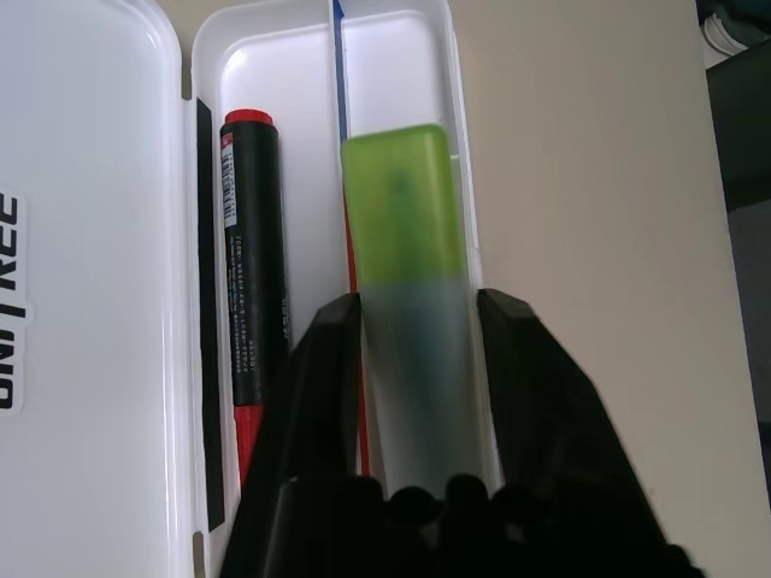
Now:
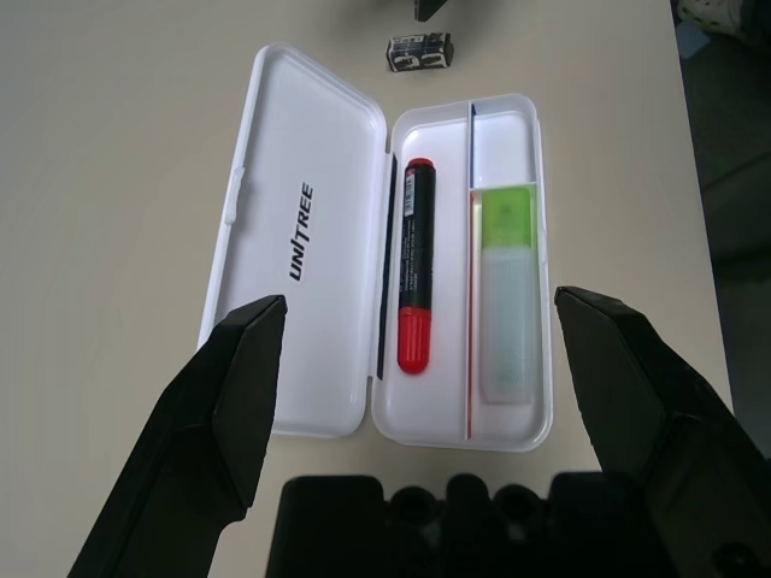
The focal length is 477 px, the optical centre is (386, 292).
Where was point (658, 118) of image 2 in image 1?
[654, 22]
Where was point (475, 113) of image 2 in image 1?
[341, 15]
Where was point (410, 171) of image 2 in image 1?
[226, 138]
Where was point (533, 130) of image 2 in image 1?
[444, 47]
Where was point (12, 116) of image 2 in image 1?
out of view
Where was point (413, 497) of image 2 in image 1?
on the gripper
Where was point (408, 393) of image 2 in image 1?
hidden
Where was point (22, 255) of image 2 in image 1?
out of view
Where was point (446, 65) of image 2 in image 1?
out of view
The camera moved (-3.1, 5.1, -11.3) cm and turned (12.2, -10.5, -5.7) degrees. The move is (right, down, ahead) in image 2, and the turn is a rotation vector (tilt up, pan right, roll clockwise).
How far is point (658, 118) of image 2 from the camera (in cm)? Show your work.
In image 1: (654, 22)
Lens distortion: small
With the camera's turn undone = (654, 22) rotated by (-12.2, 10.5, 5.7) degrees = (774, 150)
Parallax in x = 774 - 658 = 116 px
Pixels from centre = 774 - 386 = 388 px
Depth = (focal length × move right - pixels from centre × move ahead) / parallax = (477 × (-3.1) - 388 × (-11.3)) / 116 = (-1478.7 - (-4384.4)) / 116 = 2905.7 / 116 = 25.0 cm
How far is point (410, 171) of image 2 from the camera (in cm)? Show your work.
In image 1: (226, 138)
Lens distortion: small
With the camera's turn undone = (226, 138) rotated by (-12.2, 10.5, 5.7) degrees = (333, 239)
Parallax in x = 333 - 410 = -77 px
Pixels from centre = 333 - 386 = -53 px
Depth = (focal length × move right - pixels from centre × move ahead) / parallax = (477 × (-3.1) - (-53) × (-11.3)) / (-77) = (-1478.7 - 598.9) / (-77) = -2077.6 / (-77) = 27.0 cm
